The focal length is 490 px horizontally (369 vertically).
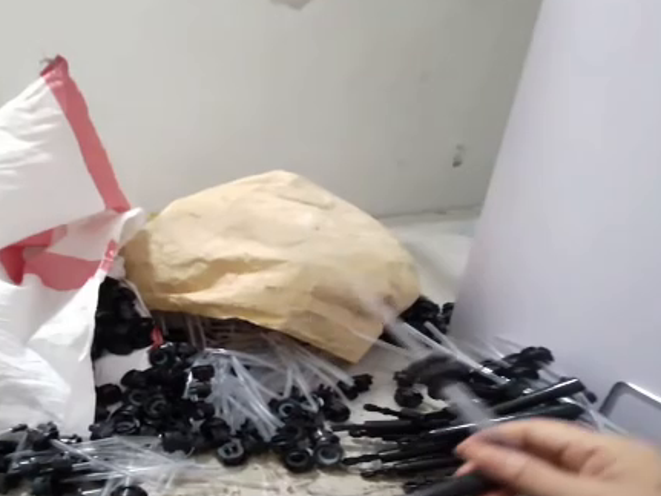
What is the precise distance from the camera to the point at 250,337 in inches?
24.66

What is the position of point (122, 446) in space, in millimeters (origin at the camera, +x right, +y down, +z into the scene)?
(-185, 235, 382)

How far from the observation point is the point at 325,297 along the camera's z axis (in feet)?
1.882

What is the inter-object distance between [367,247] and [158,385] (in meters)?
0.392

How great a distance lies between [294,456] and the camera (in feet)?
1.370

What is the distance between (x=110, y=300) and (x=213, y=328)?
150 millimetres

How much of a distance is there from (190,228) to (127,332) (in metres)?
0.223

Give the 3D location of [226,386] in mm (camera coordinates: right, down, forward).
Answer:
(-108, 195, 499)

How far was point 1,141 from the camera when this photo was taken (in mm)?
490

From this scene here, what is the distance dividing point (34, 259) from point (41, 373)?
21.2 centimetres

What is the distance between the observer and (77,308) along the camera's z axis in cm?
45.9

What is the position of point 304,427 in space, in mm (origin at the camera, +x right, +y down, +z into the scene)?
(-20, 235, 464)

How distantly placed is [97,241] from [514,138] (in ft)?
1.594

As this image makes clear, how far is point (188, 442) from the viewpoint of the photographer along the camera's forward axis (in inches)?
15.99

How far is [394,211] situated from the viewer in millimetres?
1639

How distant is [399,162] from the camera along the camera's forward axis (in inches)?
61.85

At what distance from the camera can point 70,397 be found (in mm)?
406
